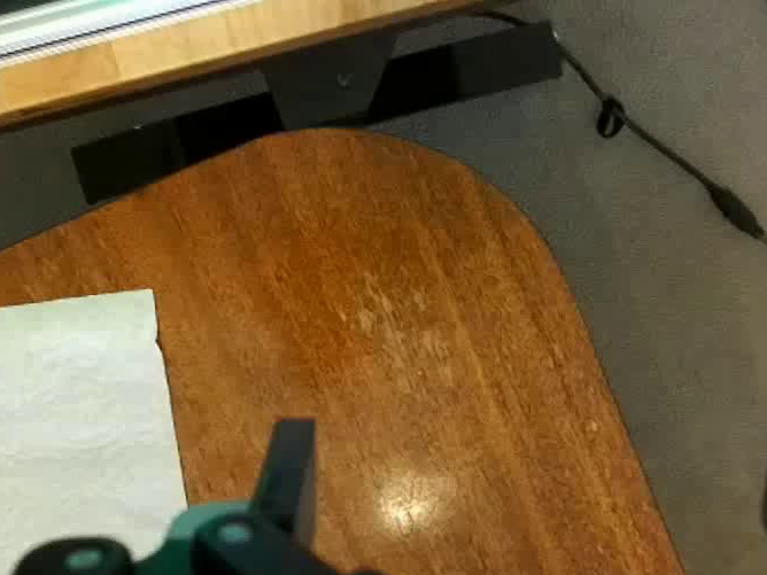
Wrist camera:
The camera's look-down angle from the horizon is 85°.
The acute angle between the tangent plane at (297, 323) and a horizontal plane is 0°.
